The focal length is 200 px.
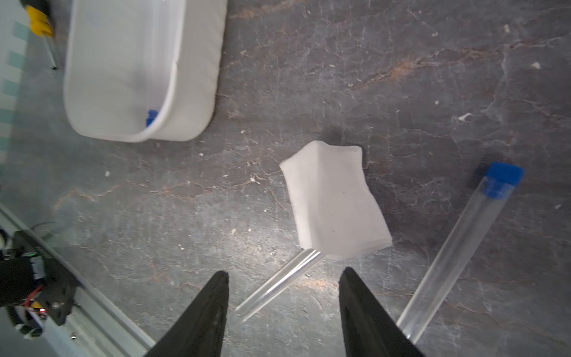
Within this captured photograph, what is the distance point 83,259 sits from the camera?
303 millimetres

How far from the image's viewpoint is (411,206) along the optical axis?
0.154m

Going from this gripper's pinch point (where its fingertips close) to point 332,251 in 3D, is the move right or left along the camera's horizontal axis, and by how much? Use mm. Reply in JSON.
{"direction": "right", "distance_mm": 35}

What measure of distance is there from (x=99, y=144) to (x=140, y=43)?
0.154 meters

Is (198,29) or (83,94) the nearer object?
(198,29)

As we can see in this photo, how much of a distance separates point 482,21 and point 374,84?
3.08 inches

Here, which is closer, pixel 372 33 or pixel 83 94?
pixel 372 33

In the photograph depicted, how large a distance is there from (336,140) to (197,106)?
0.133 meters

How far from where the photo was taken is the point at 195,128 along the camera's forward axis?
8.10 inches

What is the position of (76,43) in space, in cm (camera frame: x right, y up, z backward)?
(-22.4, 13.3, -21.9)

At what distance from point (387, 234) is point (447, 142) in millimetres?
78

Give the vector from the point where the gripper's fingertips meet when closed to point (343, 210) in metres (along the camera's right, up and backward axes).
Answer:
(0.046, 0.025, -0.053)

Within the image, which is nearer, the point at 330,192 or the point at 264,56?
the point at 330,192

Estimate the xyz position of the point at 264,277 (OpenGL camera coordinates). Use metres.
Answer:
(-0.016, -0.095, -0.195)

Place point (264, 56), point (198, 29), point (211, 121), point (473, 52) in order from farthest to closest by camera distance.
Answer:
point (211, 121) > point (264, 56) > point (198, 29) > point (473, 52)

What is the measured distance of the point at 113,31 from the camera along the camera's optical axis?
0.795 feet

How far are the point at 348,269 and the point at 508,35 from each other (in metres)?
0.187

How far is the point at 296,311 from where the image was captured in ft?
0.599

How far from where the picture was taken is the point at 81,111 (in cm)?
22.0

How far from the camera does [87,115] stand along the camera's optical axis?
221 mm

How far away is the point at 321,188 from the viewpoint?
0.150 meters

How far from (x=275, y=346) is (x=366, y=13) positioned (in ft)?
0.956

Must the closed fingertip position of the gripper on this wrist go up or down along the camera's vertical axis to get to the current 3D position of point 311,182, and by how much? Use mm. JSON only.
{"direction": "up", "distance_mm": 44}

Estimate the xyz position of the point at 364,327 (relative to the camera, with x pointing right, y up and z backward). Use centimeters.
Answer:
(2.9, -4.9, -6.8)

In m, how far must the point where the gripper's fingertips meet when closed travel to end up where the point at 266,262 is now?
0.106

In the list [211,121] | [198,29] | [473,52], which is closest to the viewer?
[473,52]

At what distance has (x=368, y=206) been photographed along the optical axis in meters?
0.153
